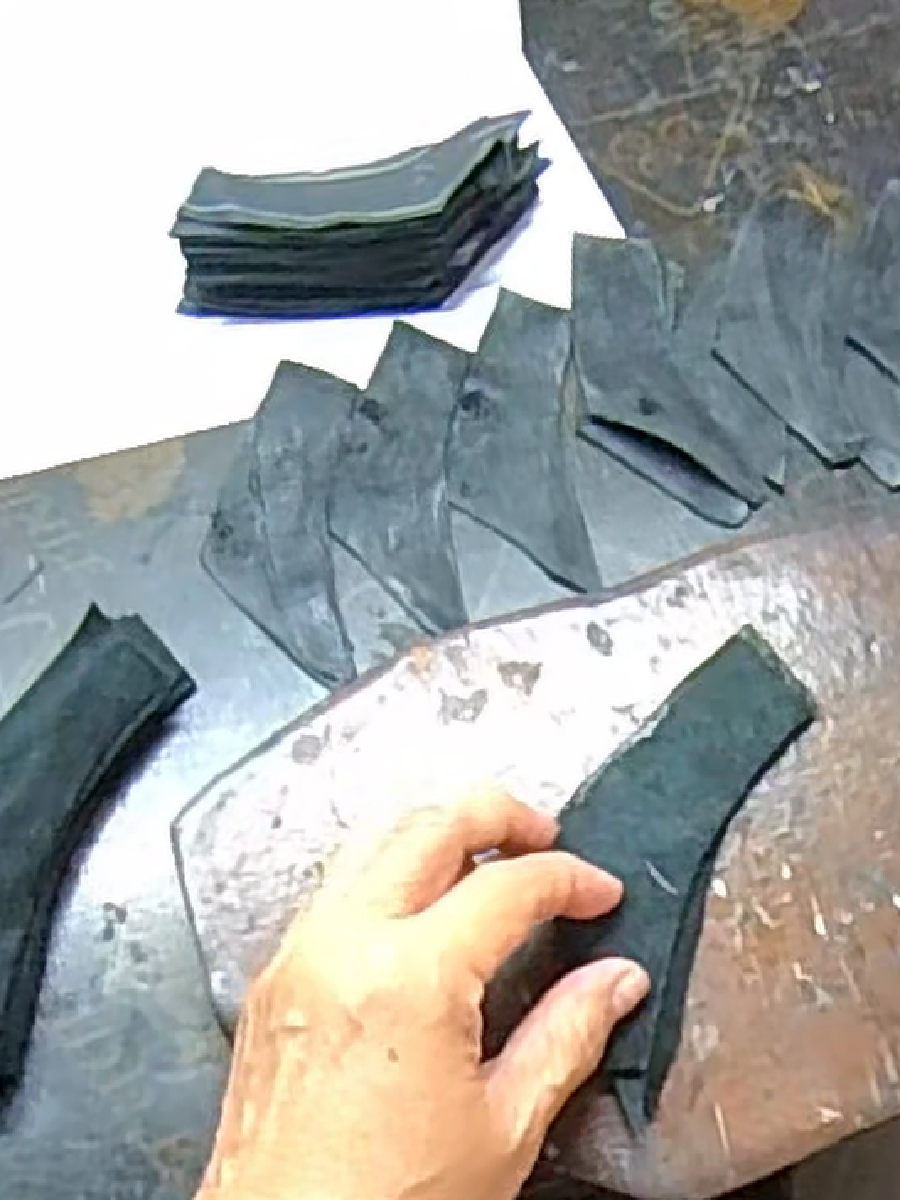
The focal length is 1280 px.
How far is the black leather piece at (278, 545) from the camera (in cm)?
45.5
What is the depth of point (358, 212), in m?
0.47
